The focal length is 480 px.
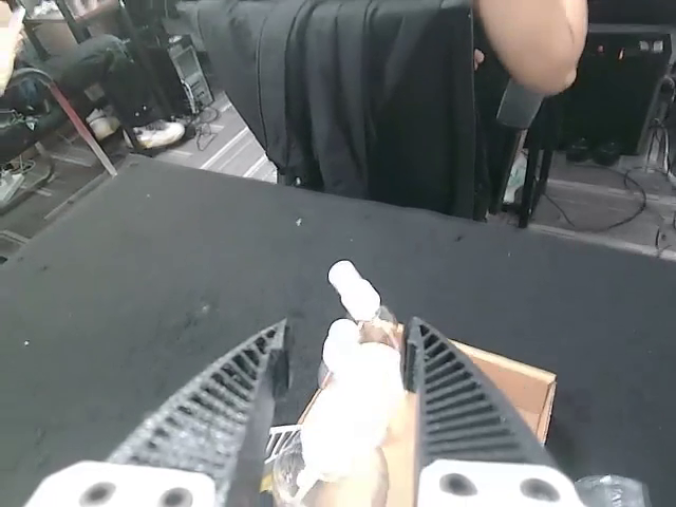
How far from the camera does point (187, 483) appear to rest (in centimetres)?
7.7

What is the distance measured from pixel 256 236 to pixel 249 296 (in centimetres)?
8.7

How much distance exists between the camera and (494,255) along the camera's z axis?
0.467m

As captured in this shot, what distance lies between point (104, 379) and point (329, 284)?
231 mm

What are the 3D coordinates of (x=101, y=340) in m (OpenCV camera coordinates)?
(-0.233, 0.094, 0.487)

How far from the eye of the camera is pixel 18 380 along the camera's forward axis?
47.3 centimetres

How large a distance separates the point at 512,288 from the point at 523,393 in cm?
11.6

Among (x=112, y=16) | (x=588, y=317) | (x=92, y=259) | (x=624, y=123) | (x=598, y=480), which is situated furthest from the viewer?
(x=112, y=16)

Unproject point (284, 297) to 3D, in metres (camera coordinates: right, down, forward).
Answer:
(-0.047, 0.050, 0.479)

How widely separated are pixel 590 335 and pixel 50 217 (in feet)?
6.348

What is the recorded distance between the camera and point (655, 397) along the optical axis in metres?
0.352

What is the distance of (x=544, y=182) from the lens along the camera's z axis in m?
1.373

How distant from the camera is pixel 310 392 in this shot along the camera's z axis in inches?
16.01

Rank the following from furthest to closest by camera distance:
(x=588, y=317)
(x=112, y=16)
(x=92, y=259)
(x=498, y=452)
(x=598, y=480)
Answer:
(x=112, y=16) > (x=92, y=259) > (x=588, y=317) > (x=598, y=480) > (x=498, y=452)

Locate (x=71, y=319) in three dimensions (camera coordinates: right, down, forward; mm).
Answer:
(-279, 77, 515)

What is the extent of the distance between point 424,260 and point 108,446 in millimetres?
329

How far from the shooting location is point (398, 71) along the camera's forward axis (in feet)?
1.898

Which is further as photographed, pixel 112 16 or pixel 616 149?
pixel 112 16

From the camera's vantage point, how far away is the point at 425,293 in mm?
451

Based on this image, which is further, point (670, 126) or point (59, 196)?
point (59, 196)

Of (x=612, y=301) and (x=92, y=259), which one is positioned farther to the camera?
(x=92, y=259)

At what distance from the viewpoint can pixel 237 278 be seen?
0.508 metres

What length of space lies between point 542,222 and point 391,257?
0.999m
